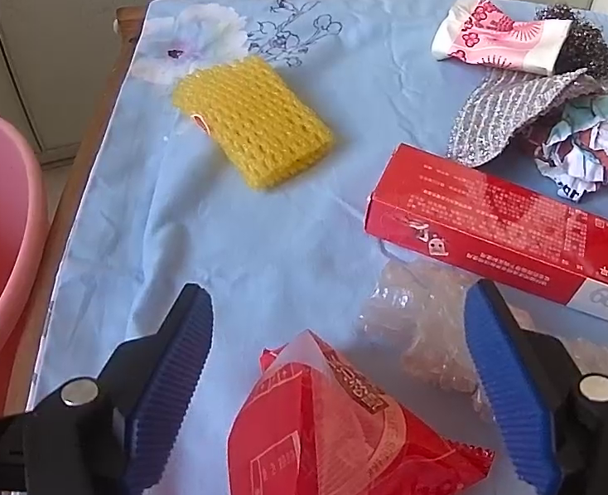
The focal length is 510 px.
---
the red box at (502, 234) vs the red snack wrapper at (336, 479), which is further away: The red box, by depth.
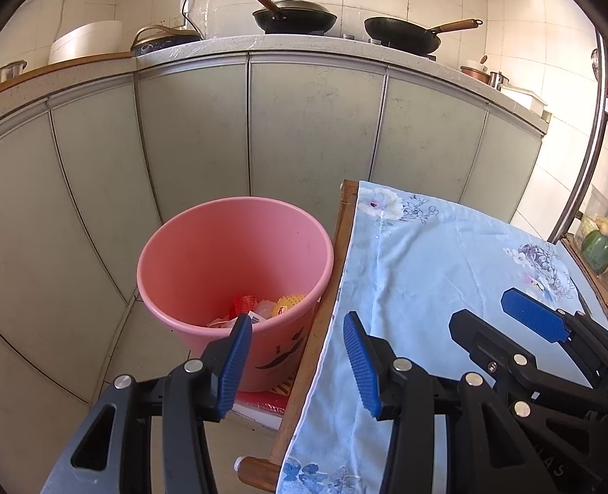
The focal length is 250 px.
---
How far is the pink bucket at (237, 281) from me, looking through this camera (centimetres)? About 40.8 centimetres.
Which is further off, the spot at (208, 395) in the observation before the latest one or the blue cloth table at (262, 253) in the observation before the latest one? The blue cloth table at (262, 253) in the observation before the latest one is more distant.
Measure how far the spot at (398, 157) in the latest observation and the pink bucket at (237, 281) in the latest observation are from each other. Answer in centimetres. roughly 64.6 centimetres
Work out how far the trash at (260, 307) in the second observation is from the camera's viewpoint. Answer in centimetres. Roughly 40.1 centimetres from the viewpoint.
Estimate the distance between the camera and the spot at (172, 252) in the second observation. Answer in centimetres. Somewhere near 29.9 centimetres.
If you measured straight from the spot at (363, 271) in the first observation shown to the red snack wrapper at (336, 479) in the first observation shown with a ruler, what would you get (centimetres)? That's roughly 11.9 centimetres.
